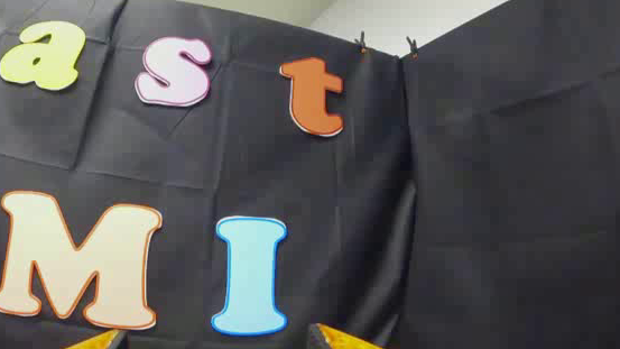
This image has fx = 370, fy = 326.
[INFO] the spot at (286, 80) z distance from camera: 100.1cm
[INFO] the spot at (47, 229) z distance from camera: 59.8cm
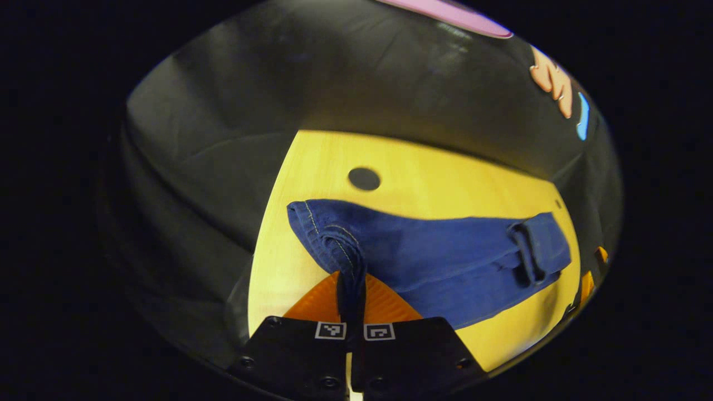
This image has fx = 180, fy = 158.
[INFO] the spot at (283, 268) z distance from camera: 18.9cm
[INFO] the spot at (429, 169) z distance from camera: 32.6cm
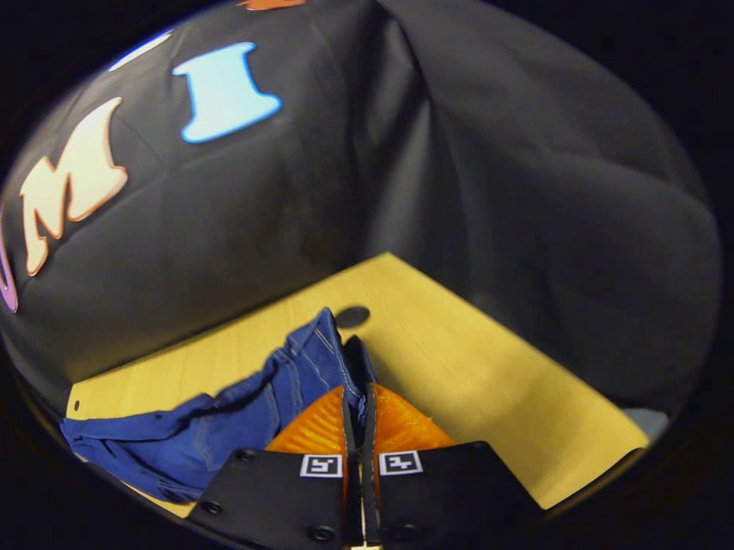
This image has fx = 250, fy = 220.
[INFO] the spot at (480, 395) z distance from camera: 17.4cm
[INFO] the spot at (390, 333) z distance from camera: 28.2cm
